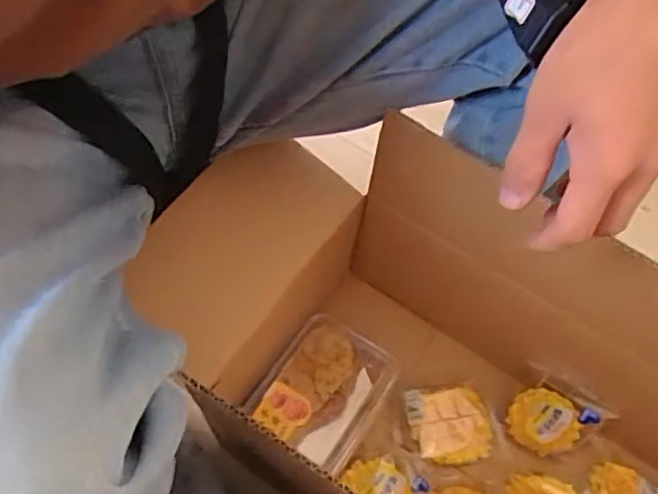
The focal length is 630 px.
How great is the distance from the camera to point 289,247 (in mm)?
650

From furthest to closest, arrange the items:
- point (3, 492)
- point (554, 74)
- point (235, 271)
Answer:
point (235, 271) → point (554, 74) → point (3, 492)

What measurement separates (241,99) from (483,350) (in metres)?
0.384

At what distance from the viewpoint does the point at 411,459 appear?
26.10 inches

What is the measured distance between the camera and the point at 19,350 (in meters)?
0.223

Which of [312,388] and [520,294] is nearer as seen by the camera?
[520,294]

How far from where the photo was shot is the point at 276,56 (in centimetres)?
47.0

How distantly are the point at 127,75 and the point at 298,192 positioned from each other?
0.250 metres

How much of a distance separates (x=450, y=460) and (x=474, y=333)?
13.7cm

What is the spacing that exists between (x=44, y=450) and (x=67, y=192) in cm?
24.2

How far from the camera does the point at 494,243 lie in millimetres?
572

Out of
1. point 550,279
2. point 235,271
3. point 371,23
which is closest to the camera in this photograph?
point 371,23

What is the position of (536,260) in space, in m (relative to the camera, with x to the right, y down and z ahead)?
(0.184, 0.012, 0.555)

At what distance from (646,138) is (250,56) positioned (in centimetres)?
29.7

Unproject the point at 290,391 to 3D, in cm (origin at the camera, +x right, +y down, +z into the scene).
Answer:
(-4.0, 15.1, 65.6)

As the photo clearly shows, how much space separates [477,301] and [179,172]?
324 millimetres

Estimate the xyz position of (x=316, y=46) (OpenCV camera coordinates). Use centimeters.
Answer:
(-0.9, -14.5, 45.5)

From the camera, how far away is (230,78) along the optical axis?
0.489 metres

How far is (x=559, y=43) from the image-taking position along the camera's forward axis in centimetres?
30.4

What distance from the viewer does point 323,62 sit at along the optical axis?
457mm

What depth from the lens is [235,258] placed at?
646 millimetres

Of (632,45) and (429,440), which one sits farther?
(429,440)
